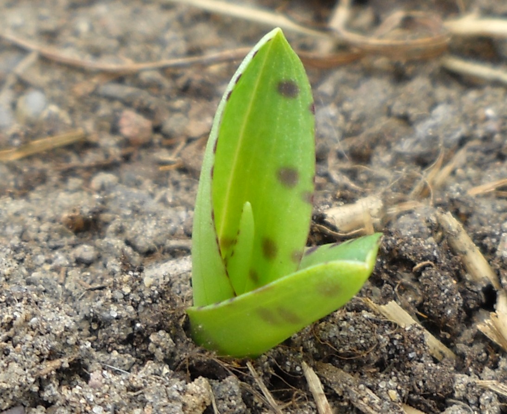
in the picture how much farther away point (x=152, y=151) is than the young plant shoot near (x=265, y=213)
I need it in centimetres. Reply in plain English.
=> Point (x=152, y=151) is 4.8 cm farther back.
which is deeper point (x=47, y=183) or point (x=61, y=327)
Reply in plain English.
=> Point (x=47, y=183) is deeper.
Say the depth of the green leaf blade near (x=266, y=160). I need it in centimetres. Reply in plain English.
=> The depth is 11.8 cm.
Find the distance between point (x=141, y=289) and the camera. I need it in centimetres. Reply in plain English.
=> Depth: 12.9 cm.
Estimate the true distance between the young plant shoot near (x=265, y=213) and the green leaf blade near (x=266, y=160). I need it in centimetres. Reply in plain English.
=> The distance is about 0.7 cm.
